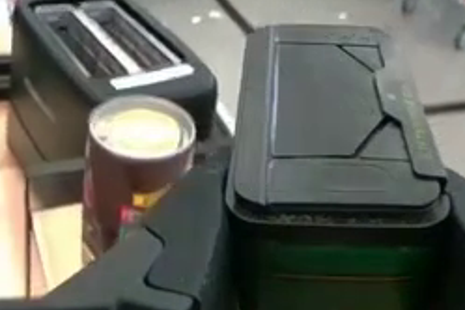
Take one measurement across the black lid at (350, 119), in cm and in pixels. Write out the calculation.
True size ≈ 2.9 cm
Endpoints: (239, 118), (427, 121)
Size in the image = √((427 - 239)² + (121 - 118)²) = 188 px
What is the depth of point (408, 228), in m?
0.08
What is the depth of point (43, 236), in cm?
34.2
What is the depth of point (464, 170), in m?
2.10
